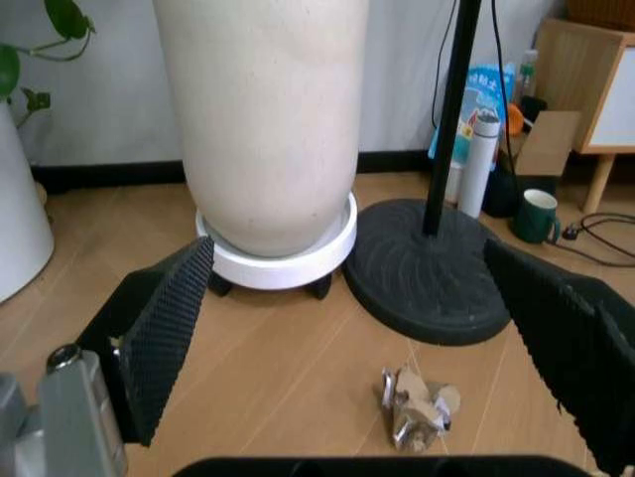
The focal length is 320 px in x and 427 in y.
What is the distance between the camera and the crumpled paper wad @ x=417, y=409? No need to be exact.
approximately 48 cm
Depth of the surface at x=186, y=389 from the viewer? No need to be exact.
approximately 60 cm
Tell me which of the surface at x=382, y=40 and the surface at x=87, y=298 is more distant from the lens.
the surface at x=382, y=40
Which one is closer to the lens, the surface at x=372, y=422 or the surface at x=70, y=146, in this image?
the surface at x=372, y=422
When you look at this photo, can you tell me which of the two, the surface at x=495, y=194 or the surface at x=239, y=172, is positioned farther away from the camera that took it?
the surface at x=495, y=194
How far would I have to move to get from the crumpled paper wad @ x=417, y=409 to the surface at x=382, y=40 in a straight line? No need to be exact.
approximately 87 cm
Checking: how far is the surface at x=372, y=422 from the surface at x=239, y=172? No need to be exact.
approximately 40 cm
